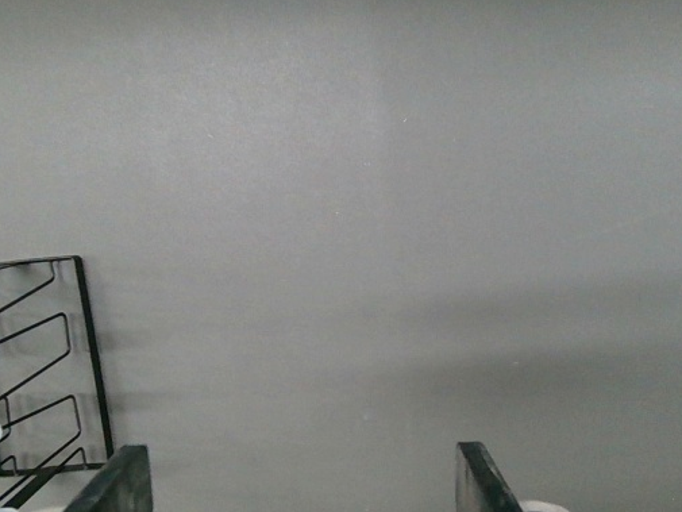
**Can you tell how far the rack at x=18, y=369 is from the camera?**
Around 535 mm.

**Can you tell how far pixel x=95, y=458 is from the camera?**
Around 543 mm.

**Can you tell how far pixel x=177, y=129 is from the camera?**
Around 496 mm.

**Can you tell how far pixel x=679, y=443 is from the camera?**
Around 513 mm.

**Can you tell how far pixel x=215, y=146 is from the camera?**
Around 497 mm.

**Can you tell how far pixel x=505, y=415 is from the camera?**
Around 517 mm.

